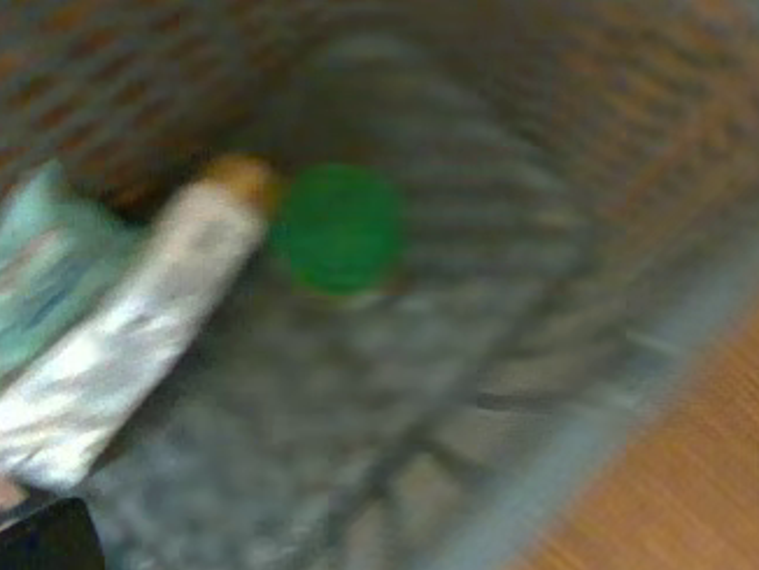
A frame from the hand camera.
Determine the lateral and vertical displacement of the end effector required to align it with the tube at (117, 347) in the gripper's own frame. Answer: Left by 19.3 centimetres, down by 14.2 centimetres
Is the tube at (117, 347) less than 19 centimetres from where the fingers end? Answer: No
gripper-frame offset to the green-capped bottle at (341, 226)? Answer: Left by 7.2 centimetres, down by 8.2 centimetres, forward by 29.5 centimetres
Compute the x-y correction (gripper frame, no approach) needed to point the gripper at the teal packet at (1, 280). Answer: Left by 24.3 centimetres, down by 10.0 centimetres
